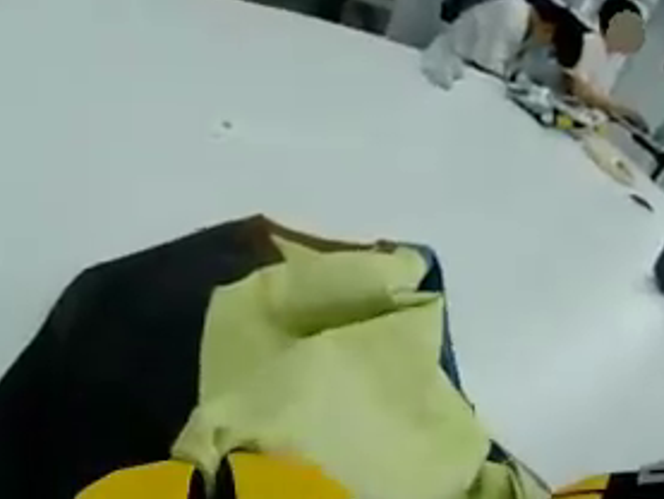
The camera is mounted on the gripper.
Distance of the point at <619, 493> relative to the point at <612, 161>? [mm] Reply in plain English.

The segment joining the point at <612, 161> and the point at <619, 493> has a length of 1301 mm.

Tell me which of the point at <581, 181> and the point at <583, 8> sits nearer to the lens. Reply in plain English.

Comparing the point at <581, 181> with the point at <583, 8>, the nearer to the camera is the point at <581, 181>.

please estimate depth for the point at <133, 70>
[mm] Reply in plain English.

From where the picture was taken, the point at <133, 70> is about 545 mm away.

How far apart are the point at <133, 70> and the point at <200, 253> in real space, point to point? [mm] Reply in plain English.

From the point at <133, 70> to the point at <200, 253> it is 327 mm.

Which is at a greater distance from the camera, the point at <612, 161> or the point at <200, 253>? Reply in plain English.

Between the point at <612, 161> and the point at <200, 253>, the one lying at greater depth is the point at <612, 161>.

What's the z-distance of the point at <216, 291> from the camera? [mm] Reply in plain English.

Seen from the camera, the point at <216, 291> lies at a depth of 311 mm.

Say the depth of the point at <619, 493>. [mm] Reply in plain English.

From the lens, the point at <619, 493> is about 272 mm away.

